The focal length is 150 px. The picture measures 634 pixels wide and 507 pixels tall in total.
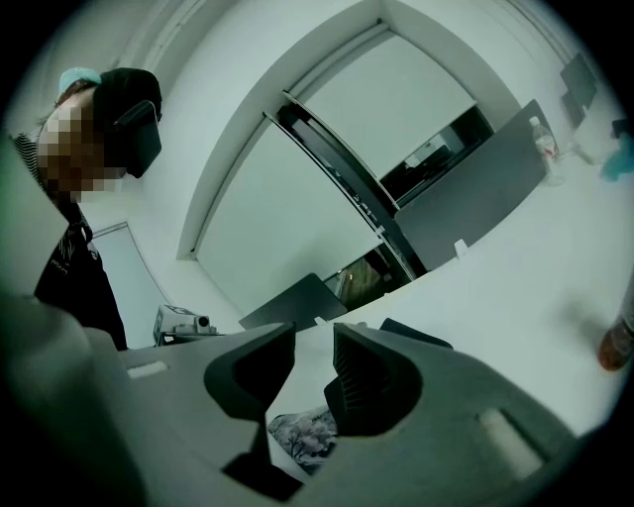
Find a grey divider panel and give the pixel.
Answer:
(475,198)

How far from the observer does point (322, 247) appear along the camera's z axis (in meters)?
0.722

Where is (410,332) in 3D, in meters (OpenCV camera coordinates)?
(0.239, 0.205, 0.309)

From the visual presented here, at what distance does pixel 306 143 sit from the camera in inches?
25.05

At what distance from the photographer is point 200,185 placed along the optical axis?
2.228 ft

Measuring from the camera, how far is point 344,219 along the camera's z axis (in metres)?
0.646

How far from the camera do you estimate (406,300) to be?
42.8 cm

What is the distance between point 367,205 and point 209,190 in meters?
0.905

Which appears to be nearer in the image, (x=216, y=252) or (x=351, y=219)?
(x=351, y=219)

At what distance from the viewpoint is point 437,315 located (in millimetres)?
301

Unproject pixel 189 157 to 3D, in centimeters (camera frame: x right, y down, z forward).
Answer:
(-71.1, -52.6, 61.6)

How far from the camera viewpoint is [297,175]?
2.096 feet

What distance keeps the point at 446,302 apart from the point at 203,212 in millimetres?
1314

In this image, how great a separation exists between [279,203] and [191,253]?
105.3 centimetres

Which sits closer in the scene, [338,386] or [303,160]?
[338,386]

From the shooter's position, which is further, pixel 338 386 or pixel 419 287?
pixel 419 287

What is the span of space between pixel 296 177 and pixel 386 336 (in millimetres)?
698

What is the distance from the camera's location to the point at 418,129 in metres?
0.446
